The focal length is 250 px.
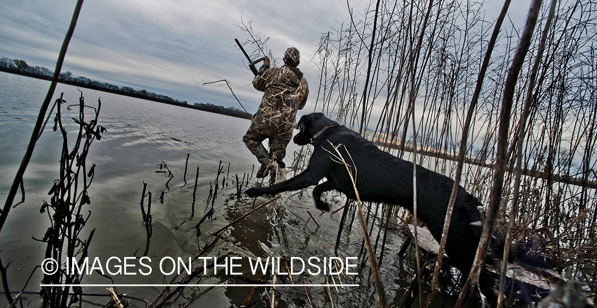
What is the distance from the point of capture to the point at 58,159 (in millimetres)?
4469

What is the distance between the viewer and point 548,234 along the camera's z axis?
8.69 ft

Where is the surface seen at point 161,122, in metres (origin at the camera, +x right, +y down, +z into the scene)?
(-7.04, -1.60, 12.69)

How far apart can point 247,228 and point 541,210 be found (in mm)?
3465

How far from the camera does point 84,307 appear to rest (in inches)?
63.3

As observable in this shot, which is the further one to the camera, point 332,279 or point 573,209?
point 573,209

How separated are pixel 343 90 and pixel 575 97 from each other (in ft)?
9.66

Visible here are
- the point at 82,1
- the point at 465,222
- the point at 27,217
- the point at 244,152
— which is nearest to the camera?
the point at 82,1

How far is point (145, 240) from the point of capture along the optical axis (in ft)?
8.25

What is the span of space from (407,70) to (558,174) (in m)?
2.22

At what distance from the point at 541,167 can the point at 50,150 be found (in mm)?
7856

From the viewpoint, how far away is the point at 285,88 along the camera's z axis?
414 centimetres

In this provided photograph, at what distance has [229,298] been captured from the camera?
1.96 metres

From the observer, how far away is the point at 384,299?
1.00 metres

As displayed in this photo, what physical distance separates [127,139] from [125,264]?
19.0ft

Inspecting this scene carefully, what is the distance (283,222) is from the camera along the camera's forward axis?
3756 mm

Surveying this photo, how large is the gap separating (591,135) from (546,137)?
35 cm

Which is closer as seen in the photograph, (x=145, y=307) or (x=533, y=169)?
(x=145, y=307)

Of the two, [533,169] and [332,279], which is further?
[533,169]

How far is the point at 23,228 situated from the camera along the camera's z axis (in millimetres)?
2277

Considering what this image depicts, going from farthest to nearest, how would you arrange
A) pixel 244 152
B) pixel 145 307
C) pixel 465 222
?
pixel 244 152, pixel 465 222, pixel 145 307

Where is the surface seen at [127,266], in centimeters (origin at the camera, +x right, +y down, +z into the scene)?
(-147, 96, 211)

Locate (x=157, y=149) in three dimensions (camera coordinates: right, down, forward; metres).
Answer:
(-3.81, -0.12, 6.67)
